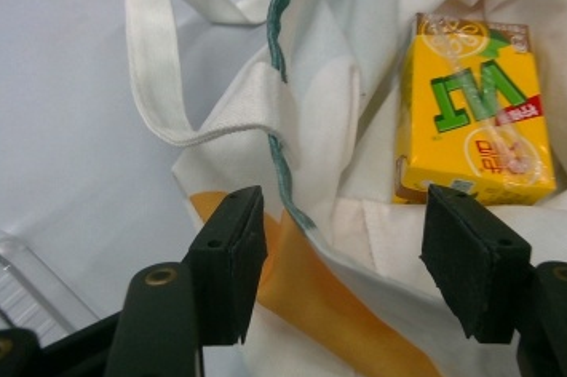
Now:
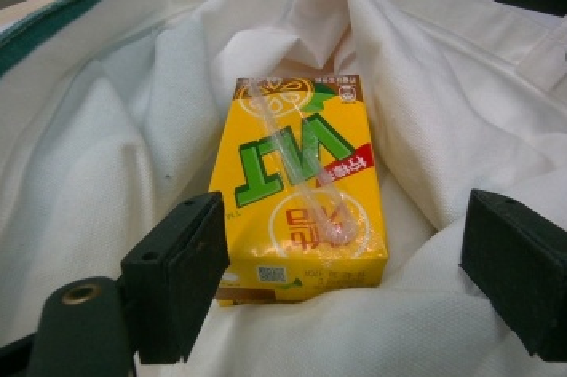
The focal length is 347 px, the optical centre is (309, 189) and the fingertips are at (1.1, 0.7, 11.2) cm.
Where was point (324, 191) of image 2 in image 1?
[503, 130]
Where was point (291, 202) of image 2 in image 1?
[478, 134]
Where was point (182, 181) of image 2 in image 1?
[368, 100]
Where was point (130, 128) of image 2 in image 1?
[349, 50]
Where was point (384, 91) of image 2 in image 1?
[558, 48]
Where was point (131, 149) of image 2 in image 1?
[353, 69]
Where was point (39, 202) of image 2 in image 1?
[297, 103]
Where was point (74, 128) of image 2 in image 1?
[311, 44]
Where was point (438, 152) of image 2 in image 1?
out of view
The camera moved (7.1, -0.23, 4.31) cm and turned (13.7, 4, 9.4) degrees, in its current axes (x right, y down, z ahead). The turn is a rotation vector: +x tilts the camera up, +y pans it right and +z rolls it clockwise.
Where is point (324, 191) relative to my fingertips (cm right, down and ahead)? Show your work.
Match in image 1: (503, 130)
Lens distortion: small
With the camera's turn undone = (503, 130) rotated by (-13.7, -4, -9.4) degrees = (464, 187)
Disparity in x = 464 - 324 = 140 px
Pixels from centre = 464 - 309 = 155 px
Depth = (focal length × move right - pixels from centre × move ahead) / disparity = (347 × 7.1 - 155 × 4.31) / 140 = (2463.7 - 668.05) / 140 = 1795.65 / 140 = 12.8 cm
Right of the camera = (x - centre x) × depth / focal length = (324 - 309) × 12.8 / 347 = 0.6 cm
Down from the camera = (y - centre y) × depth / focal length = (191 - 189) × 12.8 / 347 = 0.1 cm
From the fingertips = (right, down, depth) - fingertips = (0.6, 0.1, 12.8) - (1.1, 0.7, 11.2) = (-0.5, -0.6, 1.6) cm
Would closing now pinch that exact spot? no
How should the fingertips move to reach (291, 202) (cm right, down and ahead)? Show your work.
Match in image 1: (478, 134)
Lens distortion: small
With the camera's turn undone = (478, 134) rotated by (-13.7, -4, -9.4) degrees = (442, 194)
Disparity in x = 442 - 291 = 151 px
Pixels from centre = 442 - 309 = 133 px
Depth = (focal length × move right - pixels from centre × move ahead) / disparity = (347 × 7.1 - 133 × 4.31) / 151 = (2463.7 - 573.23) / 151 = 1890.47 / 151 = 12.5 cm
Right of the camera = (x - centre x) × depth / focal length = (291 - 309) × 12.5 / 347 = -0.6 cm
Down from the camera = (y - centre y) × depth / focal length = (202 - 189) × 12.5 / 347 = 0.5 cm
From the fingertips = (right, down, depth) - fingertips = (-0.6, 0.5, 12.5) - (1.1, 0.7, 11.2) = (-1.7, -0.2, 1.3) cm
Would closing now pinch that exact spot? maybe
